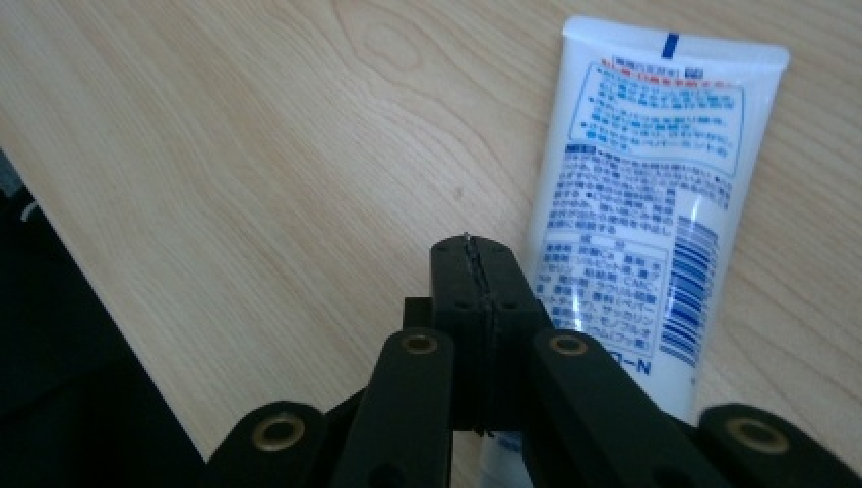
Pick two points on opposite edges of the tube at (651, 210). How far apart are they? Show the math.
Real span ≈ 4.7 cm
Endpoints: (540, 179), (732, 233)
Span in the image = √((732 - 540)² + (233 - 179)²) = 199 px
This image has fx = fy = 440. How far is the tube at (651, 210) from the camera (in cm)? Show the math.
Distance = focal length × real span / span in the image = 440 × 4.7 / 199 = 10.4 cm
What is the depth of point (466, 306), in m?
0.080
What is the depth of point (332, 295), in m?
0.136
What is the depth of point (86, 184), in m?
0.160
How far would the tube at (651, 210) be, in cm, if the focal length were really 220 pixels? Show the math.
Distance = focal length × real span / span in the image = 220 × 4.7 / 199 = 5.2 cm
